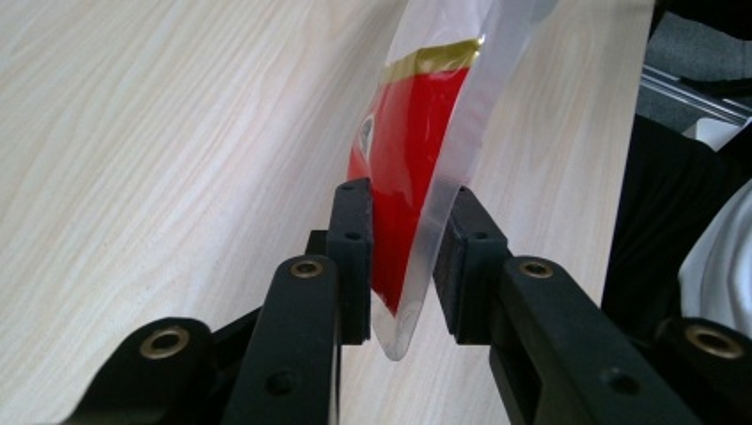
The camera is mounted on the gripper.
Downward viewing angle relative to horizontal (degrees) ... 67
